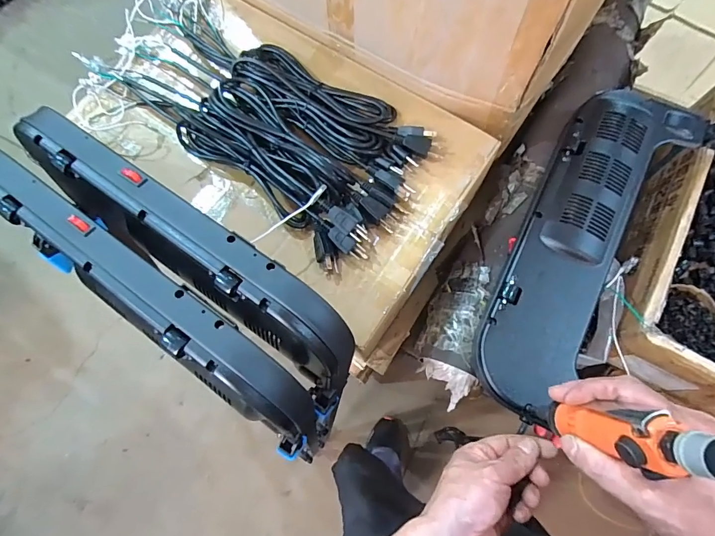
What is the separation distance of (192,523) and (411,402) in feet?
2.609

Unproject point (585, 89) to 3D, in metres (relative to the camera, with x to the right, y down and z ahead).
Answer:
(0.362, -0.284, 0.629)

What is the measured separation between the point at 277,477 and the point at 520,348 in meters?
1.059

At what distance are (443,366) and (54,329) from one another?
1.427 m

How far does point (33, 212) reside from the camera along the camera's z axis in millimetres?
396

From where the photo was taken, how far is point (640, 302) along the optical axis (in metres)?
0.560

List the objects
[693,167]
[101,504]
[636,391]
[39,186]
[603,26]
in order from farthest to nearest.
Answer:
[101,504] > [603,26] > [693,167] > [39,186] > [636,391]

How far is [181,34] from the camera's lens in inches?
23.45

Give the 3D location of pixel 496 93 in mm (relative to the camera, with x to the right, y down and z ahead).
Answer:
(177, -222, 504)

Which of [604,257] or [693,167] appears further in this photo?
[693,167]

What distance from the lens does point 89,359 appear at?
1396mm

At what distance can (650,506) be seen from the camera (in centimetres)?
27.6

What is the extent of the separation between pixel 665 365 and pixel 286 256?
546mm

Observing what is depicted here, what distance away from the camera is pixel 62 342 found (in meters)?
1.363

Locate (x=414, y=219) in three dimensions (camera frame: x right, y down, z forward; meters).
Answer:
(0.075, -0.064, 0.516)

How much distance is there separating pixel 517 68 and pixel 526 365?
1.160 ft

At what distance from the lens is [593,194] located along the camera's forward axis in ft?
1.710

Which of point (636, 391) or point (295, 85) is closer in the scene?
point (636, 391)

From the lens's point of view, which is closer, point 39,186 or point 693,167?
point 39,186

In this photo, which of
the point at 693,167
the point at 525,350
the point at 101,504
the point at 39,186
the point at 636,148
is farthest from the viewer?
the point at 101,504

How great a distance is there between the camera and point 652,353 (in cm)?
55.6

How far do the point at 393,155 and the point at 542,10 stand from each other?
219mm

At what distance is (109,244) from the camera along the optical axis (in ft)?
1.265
